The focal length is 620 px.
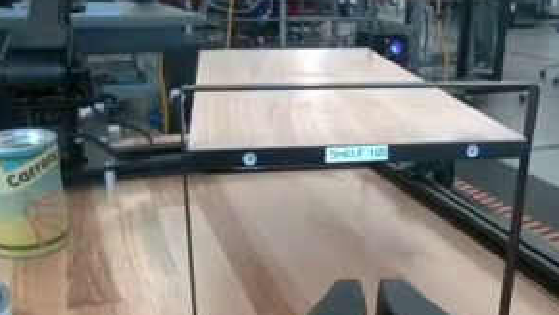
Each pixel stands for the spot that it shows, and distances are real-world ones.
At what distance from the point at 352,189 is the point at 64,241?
0.312 m

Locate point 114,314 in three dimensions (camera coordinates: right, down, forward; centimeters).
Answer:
(-12.1, 11.6, 46.1)

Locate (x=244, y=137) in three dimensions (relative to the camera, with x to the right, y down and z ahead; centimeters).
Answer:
(-1.9, -1.1, 36.8)

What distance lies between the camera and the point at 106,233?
0.600 metres

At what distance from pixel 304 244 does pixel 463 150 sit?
0.801ft

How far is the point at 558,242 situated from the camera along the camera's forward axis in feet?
7.519

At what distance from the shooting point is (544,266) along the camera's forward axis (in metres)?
0.491

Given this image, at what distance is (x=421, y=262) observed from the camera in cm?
53.2

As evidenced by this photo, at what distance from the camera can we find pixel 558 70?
4.467 meters

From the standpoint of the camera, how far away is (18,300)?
0.482 m

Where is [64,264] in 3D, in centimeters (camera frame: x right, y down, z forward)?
(-18.2, 9.2, 53.9)

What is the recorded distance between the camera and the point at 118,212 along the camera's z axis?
64.8cm

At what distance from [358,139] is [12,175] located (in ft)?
1.029

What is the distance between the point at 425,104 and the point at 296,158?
0.464 feet

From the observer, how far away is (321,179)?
2.442ft

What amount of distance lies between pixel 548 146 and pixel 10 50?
332.2 centimetres

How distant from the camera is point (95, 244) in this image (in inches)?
22.71
